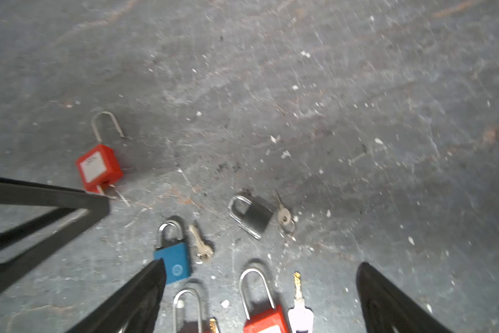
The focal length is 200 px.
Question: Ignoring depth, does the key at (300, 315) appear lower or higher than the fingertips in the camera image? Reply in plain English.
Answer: The key at (300, 315) is lower in the camera image.

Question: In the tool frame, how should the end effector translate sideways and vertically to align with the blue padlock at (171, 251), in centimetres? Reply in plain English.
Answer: Aligning the claw with the blue padlock at (171, 251) in gripper coordinates takes 9.6 cm to the left and 9.5 cm down.

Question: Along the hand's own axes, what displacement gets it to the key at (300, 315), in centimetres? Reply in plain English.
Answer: In the gripper's frame, the offset from the fingertips to the key at (300, 315) is 4.2 cm to the right, 13.3 cm down and 4.8 cm forward.

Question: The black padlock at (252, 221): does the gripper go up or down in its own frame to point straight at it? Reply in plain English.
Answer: In the end effector's frame, pointing straight at the black padlock at (252, 221) requires the gripper to move down.

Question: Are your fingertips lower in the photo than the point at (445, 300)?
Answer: No.

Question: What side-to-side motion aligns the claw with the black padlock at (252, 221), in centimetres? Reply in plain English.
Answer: Seen from the wrist camera, the black padlock at (252, 221) is offset from the fingertips by 0.7 cm to the left.

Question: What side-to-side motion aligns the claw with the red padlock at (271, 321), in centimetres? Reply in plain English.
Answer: Seen from the wrist camera, the red padlock at (271, 321) is offset from the fingertips by 1.2 cm to the right.

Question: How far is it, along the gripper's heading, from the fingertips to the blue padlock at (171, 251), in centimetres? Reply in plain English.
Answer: The approach-axis offset between the TCP and the blue padlock at (171, 251) is 9.0 cm.

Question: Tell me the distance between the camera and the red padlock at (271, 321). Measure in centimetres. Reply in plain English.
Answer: Measured from the camera, the red padlock at (271, 321) is 18.2 cm away.

